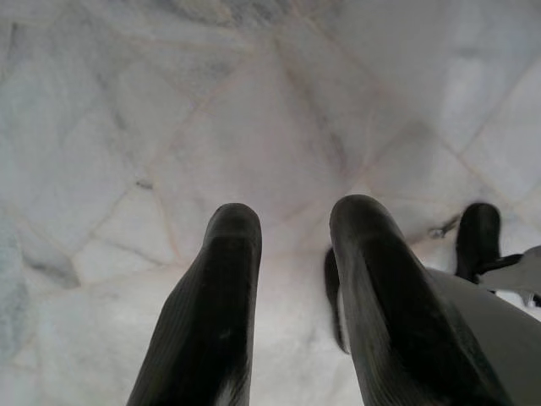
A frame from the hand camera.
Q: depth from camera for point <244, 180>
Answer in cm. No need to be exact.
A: Point <244, 180> has a depth from the camera of 65 cm.
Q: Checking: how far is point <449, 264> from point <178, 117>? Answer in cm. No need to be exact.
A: The distance from point <449, 264> to point <178, 117> is 58 cm.
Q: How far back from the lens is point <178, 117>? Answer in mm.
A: The camera sees point <178, 117> at a depth of 650 mm.
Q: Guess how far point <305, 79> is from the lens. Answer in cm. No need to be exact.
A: From where the picture was taken, point <305, 79> is about 64 cm away.
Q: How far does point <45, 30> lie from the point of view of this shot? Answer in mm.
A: The z-distance from the camera to point <45, 30> is 660 mm.
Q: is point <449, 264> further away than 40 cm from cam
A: yes
